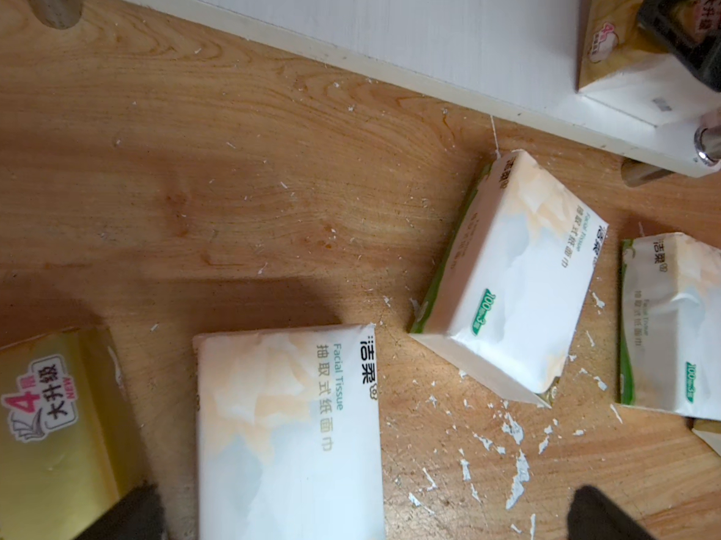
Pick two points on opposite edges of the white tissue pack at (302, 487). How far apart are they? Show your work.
Physical size ≈ 8.5 cm
Opposite edges: (199, 493), (381, 484)
Size in the image = √((381 - 199)² + (493 - 484)²) = 182 px
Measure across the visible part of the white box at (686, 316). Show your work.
Physical size ≈ 12.9 cm
Opposite edges: (685, 415), (687, 235)
Size in the image = √((687 - 685)² + (415 - 235)²) = 180 px
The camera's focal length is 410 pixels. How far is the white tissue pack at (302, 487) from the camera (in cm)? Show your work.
Distance from the camera = focal length · physical size / size in the image = 410 · 8.5 / 182 = 19.1 cm
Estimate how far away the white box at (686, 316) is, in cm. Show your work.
Distance from the camera = focal length · physical size / size in the image = 410 · 12.9 / 180 = 29.4 cm
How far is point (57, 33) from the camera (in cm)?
22.4
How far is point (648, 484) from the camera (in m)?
0.34
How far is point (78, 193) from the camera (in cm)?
21.8
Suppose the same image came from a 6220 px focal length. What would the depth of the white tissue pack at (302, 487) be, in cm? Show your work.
Distance from the camera = focal length · physical size / size in the image = 6220 · 8.5 / 182 = 290.5 cm
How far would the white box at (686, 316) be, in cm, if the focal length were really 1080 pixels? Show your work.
Distance from the camera = focal length · physical size / size in the image = 1080 · 12.9 / 180 = 77.4 cm
